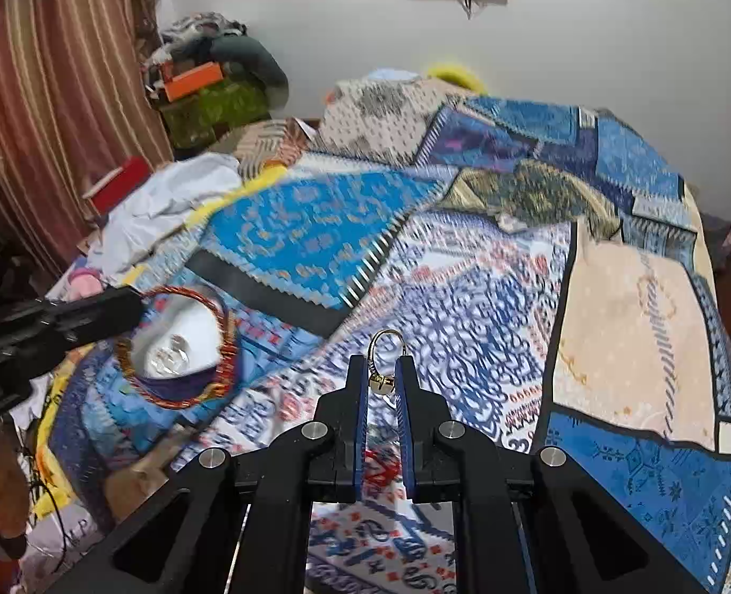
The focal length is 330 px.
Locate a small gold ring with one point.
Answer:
[384,360]

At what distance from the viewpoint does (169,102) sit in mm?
1234

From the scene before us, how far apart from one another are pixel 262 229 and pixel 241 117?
1483mm

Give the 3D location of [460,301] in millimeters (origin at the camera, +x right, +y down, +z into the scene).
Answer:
(61, 3, 204)

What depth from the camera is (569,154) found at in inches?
19.62

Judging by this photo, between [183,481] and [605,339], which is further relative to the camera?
[605,339]

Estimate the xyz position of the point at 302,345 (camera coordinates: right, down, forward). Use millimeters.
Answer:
(-50, 38, 252)

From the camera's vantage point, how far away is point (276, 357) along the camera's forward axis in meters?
0.246

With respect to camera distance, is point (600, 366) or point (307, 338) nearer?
point (600, 366)

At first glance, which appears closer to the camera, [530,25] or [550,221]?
[550,221]

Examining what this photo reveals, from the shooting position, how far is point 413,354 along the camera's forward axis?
18.8cm

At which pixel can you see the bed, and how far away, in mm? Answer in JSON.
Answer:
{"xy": [636, 317], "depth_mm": 206}

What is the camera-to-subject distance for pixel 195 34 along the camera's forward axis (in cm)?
106.7

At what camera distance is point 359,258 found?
11.93 inches

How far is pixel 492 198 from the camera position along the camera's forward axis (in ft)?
1.247

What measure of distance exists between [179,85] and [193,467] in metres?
1.664

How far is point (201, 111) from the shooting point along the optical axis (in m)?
1.247

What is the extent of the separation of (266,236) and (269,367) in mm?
158

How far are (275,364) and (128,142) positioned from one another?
1.842m
